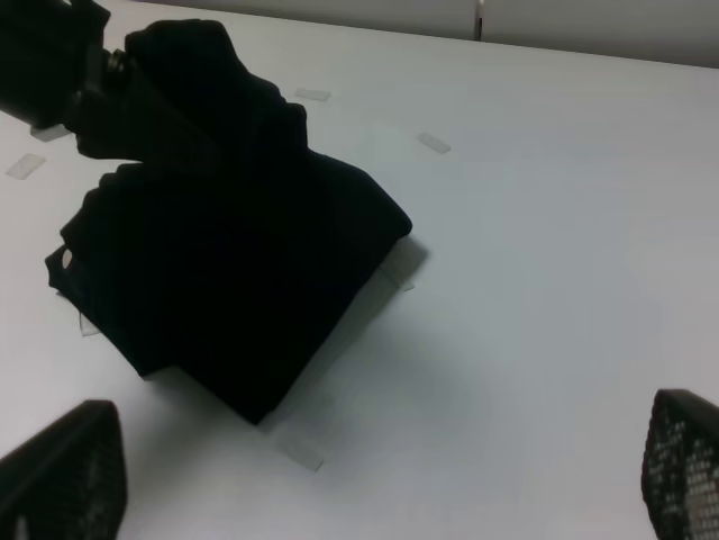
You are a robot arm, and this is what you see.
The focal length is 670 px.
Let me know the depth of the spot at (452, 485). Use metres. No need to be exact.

0.39 m, roughly.

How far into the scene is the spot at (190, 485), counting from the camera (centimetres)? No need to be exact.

The camera is 40 cm from the spot at (190, 485).

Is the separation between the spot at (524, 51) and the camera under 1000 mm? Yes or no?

yes

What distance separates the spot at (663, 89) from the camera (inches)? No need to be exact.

The depth is 24 in.

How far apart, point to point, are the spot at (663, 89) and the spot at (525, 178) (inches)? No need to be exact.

Close to 7 in.

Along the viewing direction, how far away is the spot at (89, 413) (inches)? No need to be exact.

4 in or so.

